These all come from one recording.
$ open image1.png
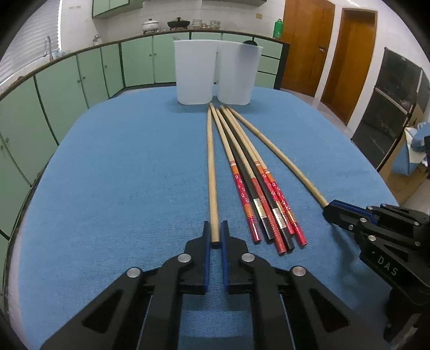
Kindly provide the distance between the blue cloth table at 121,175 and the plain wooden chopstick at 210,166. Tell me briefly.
10cm or so.
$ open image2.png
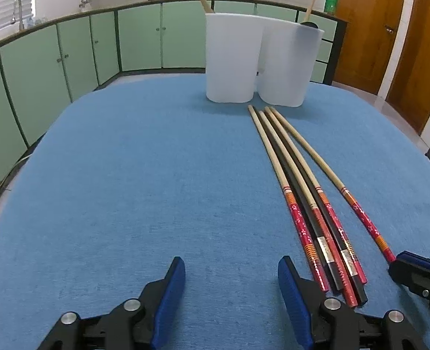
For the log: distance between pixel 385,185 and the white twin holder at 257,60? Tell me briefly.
Around 21cm, point to point.
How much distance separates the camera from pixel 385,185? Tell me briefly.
It's 20cm away.
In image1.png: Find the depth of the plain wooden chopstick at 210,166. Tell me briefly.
The depth is 18cm.
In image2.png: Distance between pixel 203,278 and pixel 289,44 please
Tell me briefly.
About 27cm, straight-line.
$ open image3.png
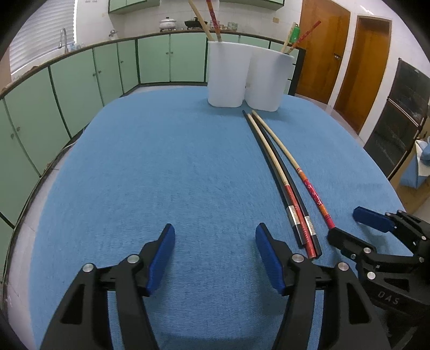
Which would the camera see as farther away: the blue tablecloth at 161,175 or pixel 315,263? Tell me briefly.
The blue tablecloth at 161,175, I'd say.
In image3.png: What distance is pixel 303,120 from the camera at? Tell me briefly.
I'd estimate 30cm.
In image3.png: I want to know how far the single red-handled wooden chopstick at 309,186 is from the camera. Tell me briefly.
Maybe 17cm.
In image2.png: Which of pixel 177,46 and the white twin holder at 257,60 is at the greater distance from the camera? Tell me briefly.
Probably pixel 177,46.
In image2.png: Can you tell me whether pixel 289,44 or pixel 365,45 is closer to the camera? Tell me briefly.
It's pixel 289,44.
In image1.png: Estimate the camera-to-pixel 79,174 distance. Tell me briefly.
That's 16cm.
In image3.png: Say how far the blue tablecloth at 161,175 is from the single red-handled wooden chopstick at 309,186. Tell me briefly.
The distance is about 17cm.
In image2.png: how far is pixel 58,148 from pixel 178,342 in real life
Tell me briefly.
Roughly 26cm in a straight line.
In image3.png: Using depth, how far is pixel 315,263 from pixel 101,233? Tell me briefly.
approx 20cm
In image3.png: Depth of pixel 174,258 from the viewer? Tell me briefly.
12cm from the camera.
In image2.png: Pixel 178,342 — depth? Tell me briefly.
It's 10cm away.
